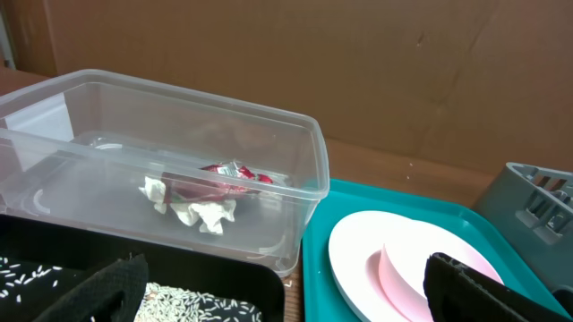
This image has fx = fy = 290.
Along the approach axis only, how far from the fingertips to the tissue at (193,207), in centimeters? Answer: I'd say 18 centimeters.
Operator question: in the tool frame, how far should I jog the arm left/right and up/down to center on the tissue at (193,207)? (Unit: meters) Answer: It's 0.10 meters left and 0.10 meters down.
